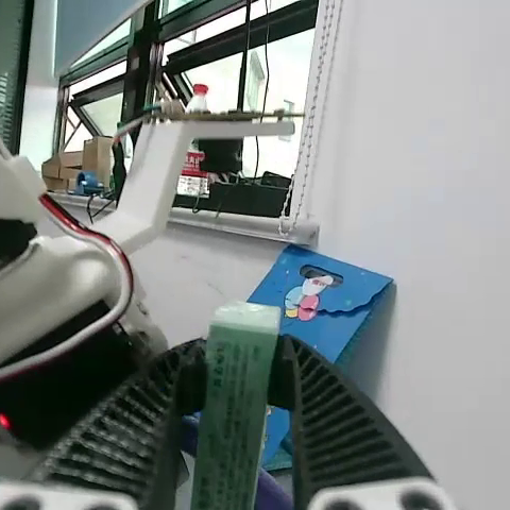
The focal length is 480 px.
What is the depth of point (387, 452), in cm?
8.5
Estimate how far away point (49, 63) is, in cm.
230.5
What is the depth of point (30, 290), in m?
0.12
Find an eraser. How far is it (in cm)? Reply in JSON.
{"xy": [235, 414], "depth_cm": 12.0}
